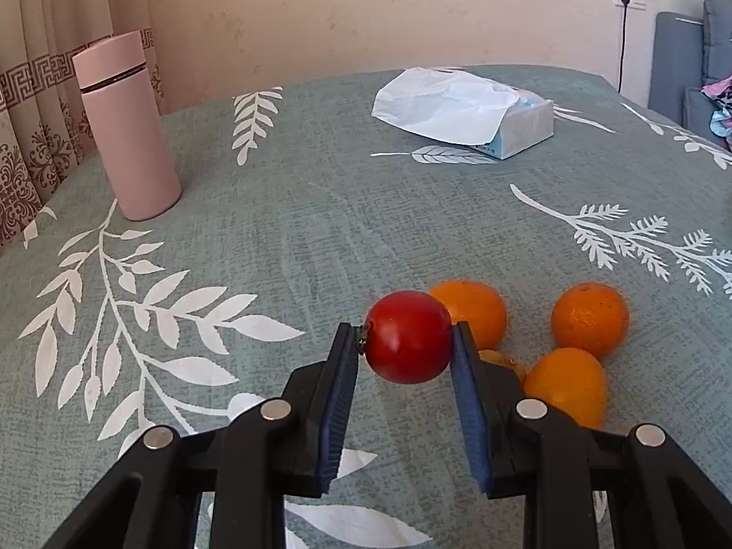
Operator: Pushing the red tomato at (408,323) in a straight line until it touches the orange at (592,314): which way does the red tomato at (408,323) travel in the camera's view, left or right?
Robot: right
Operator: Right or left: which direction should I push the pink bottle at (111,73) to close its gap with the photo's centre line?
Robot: right
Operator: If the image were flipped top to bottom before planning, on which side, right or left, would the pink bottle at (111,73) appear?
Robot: left
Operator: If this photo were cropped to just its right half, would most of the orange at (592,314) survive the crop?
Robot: yes
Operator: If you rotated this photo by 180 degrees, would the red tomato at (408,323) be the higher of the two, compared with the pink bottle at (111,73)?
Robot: yes
